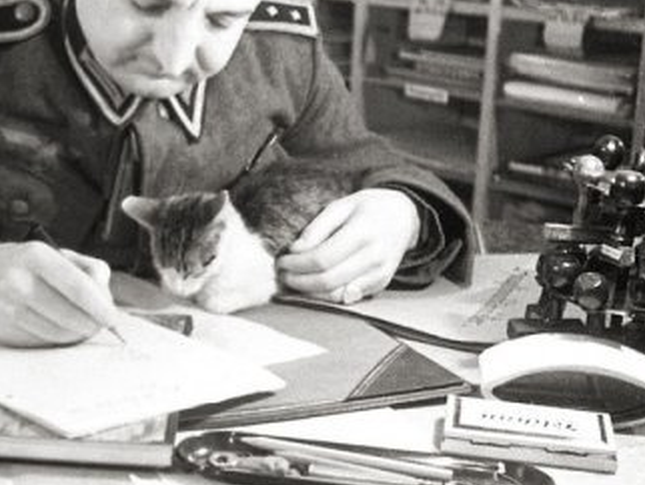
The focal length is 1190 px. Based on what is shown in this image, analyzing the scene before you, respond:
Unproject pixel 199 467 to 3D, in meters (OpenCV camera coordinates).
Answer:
(-0.07, 0.12, 0.65)

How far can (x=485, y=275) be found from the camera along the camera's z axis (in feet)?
3.68

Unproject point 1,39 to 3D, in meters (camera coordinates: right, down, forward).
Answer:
(-0.30, -0.19, 1.07)

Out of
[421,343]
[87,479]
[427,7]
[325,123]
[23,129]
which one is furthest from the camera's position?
[427,7]

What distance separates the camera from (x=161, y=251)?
107 cm

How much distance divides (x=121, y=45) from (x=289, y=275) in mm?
247

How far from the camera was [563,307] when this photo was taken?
0.92 metres

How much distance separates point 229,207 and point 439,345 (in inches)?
12.8

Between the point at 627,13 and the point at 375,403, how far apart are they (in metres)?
1.70

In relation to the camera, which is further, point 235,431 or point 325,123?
point 325,123

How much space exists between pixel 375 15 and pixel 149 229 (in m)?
1.72

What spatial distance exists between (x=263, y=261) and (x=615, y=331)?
0.98 ft

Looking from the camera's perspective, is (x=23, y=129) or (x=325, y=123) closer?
(x=23, y=129)

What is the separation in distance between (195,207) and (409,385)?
1.29ft

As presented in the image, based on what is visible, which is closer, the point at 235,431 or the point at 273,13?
the point at 235,431

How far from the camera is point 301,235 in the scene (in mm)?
1031

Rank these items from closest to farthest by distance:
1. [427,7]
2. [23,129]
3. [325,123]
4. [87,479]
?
1. [87,479]
2. [23,129]
3. [325,123]
4. [427,7]

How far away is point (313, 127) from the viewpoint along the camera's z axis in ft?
4.30

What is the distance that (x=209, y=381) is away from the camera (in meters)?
0.74

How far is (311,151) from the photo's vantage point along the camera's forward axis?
1.31 meters

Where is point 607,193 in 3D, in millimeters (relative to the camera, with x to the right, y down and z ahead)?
(203, -35, 871)

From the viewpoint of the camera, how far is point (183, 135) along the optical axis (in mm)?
1182

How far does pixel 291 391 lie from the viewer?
2.49 feet
